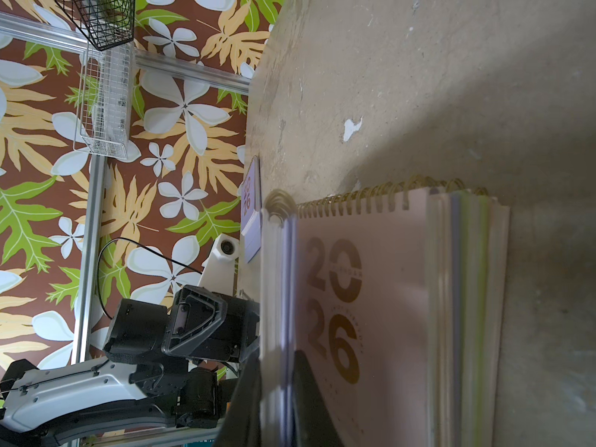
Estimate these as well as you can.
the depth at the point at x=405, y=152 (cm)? 19.4 centimetres
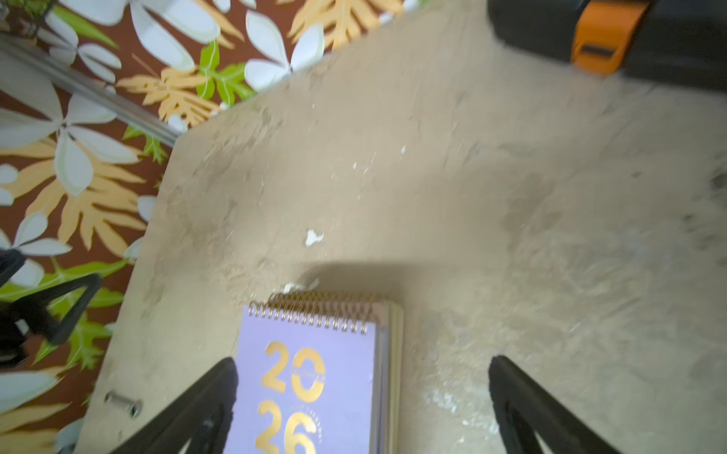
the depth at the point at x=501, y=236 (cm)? 23.7 centimetres
